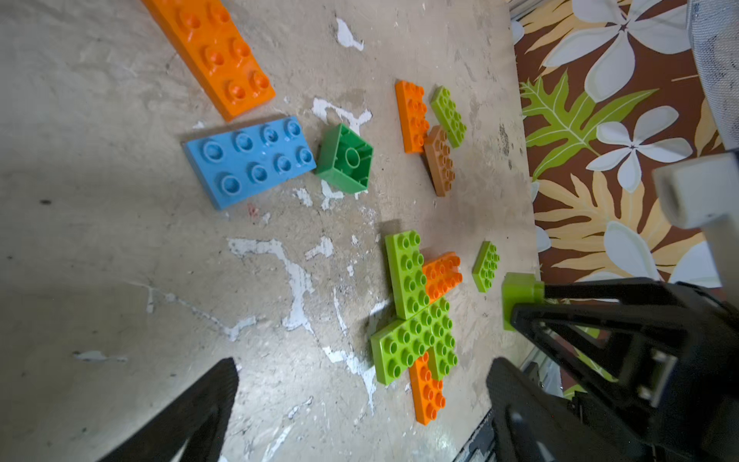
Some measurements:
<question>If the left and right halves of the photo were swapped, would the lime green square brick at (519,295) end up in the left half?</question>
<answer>Yes</answer>
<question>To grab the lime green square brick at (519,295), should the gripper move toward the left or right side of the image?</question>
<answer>Right</answer>
